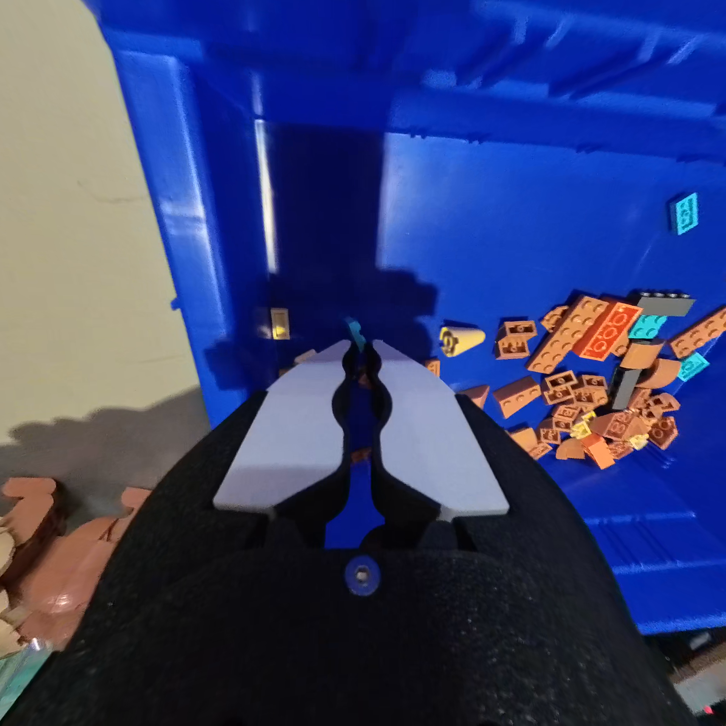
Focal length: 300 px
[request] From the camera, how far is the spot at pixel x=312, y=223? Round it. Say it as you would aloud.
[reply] thirteen centimetres
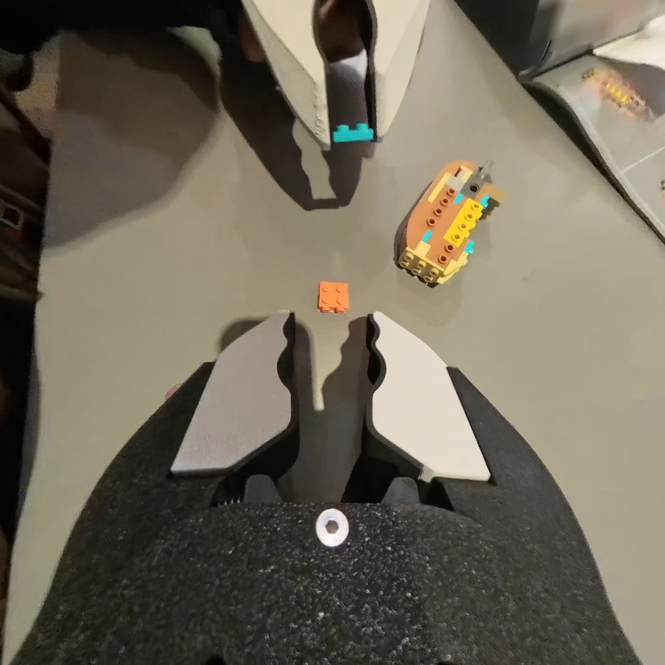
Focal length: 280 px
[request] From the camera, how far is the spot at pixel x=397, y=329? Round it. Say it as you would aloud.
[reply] eleven centimetres
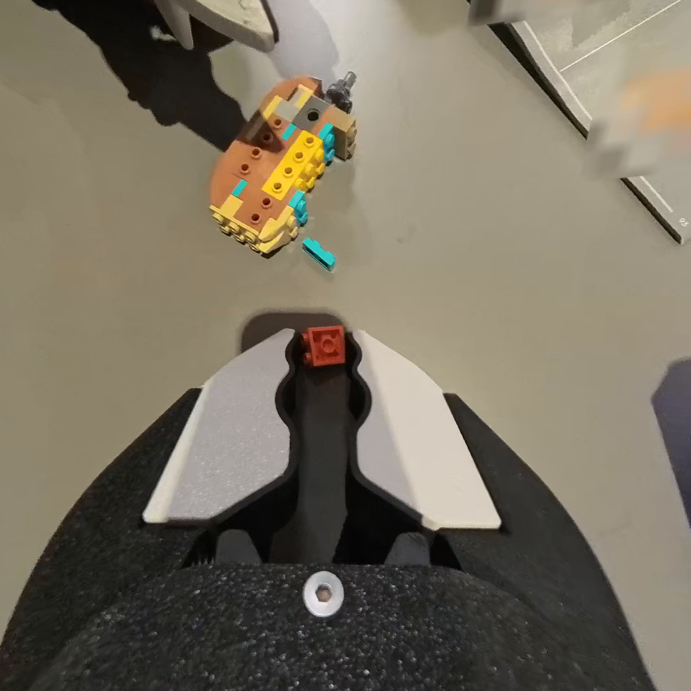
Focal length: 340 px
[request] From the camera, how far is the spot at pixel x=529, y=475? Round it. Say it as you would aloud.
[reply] eight centimetres
